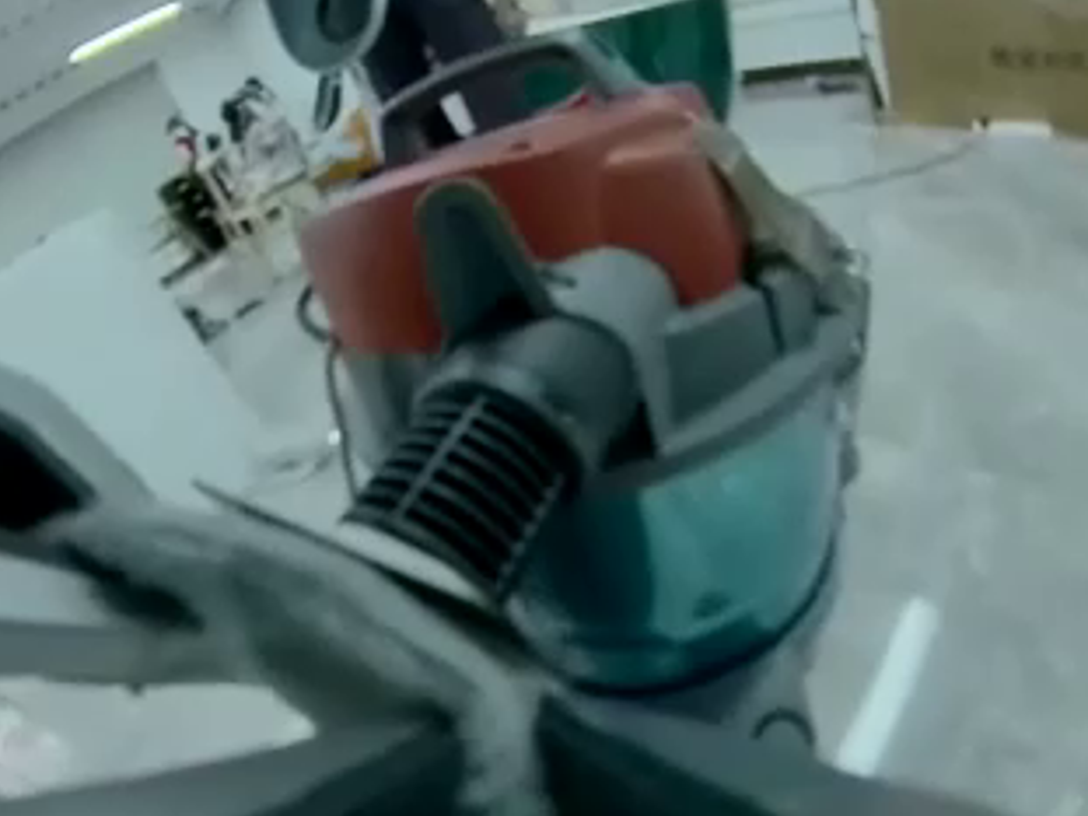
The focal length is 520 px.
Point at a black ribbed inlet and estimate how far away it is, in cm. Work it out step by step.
Location: (470, 488)
Edge pixels: (400, 442), (540, 520)
Apparent size = √((540 − 400)² + (520 − 442)²) = 160 px
Physical size ≈ 4.2 cm
Depth = focal length × physical size ÷ apparent size = 520 × 4.2 ÷ 160 = 13.7 cm
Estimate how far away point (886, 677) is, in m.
0.359
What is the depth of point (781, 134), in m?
1.556
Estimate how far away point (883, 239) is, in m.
0.850
